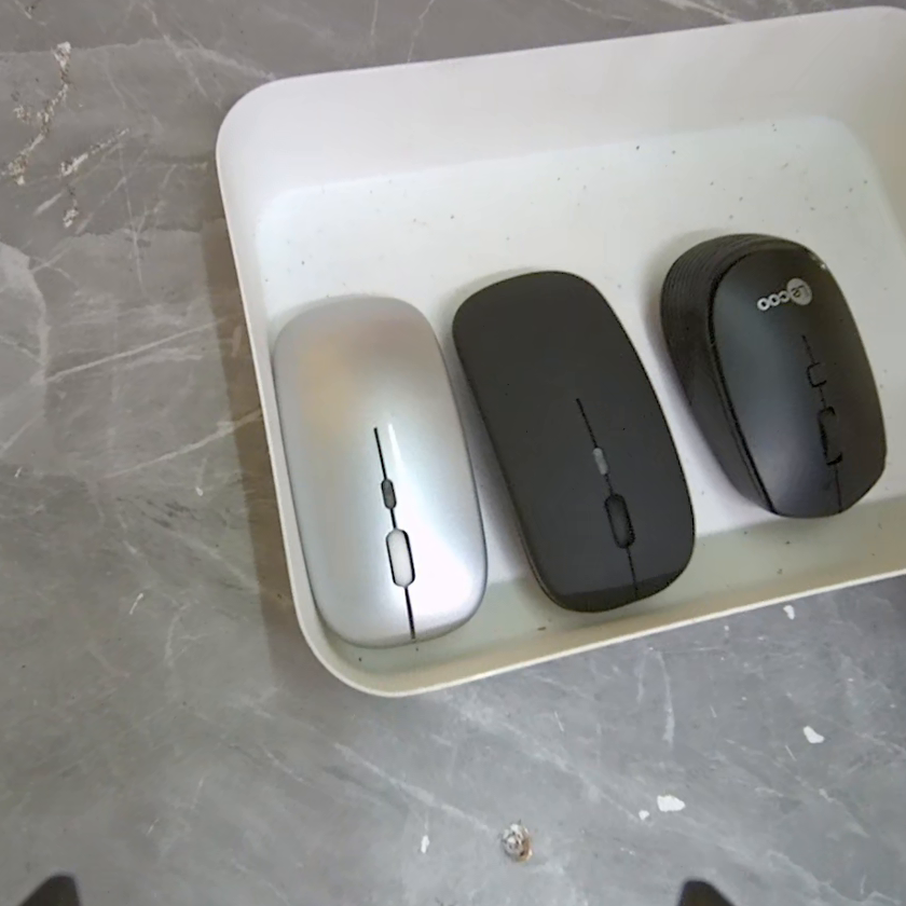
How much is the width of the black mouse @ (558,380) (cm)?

5.5 centimetres

